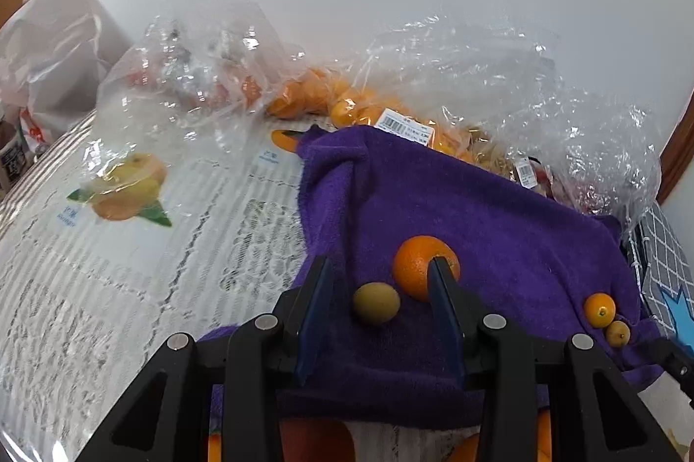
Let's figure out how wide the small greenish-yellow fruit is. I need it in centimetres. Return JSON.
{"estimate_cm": 2.5}
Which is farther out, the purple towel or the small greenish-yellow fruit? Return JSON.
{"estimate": "purple towel"}
